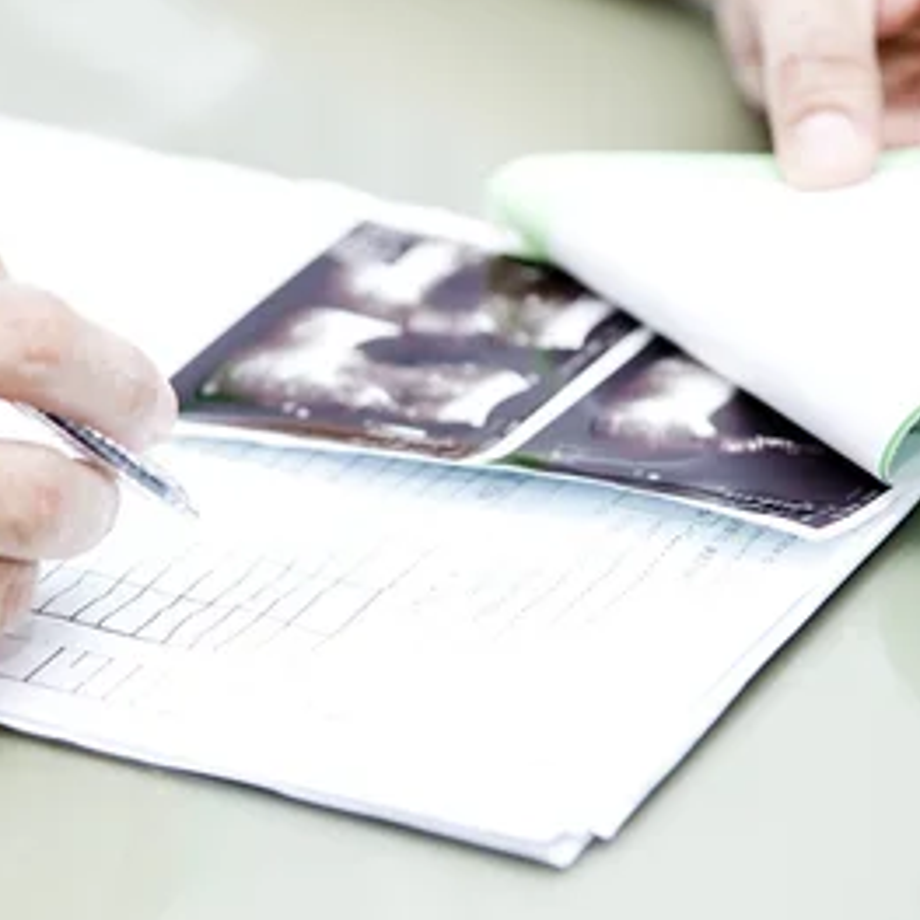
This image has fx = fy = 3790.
**Question:** How far is the ultrasound photo near (404, 348) from me, looking through this camera?
**Answer:** Looks like 72.4 centimeters.

**Question:** Is the white paper near (292, 547) more distant from the camera than 130 centimeters?
**Answer:** no

**Question:** What is the true 3D distance from the white paper near (292, 547) to the ultrasound photo near (404, 348)?
**Answer:** That's roughly 5.8 centimeters.

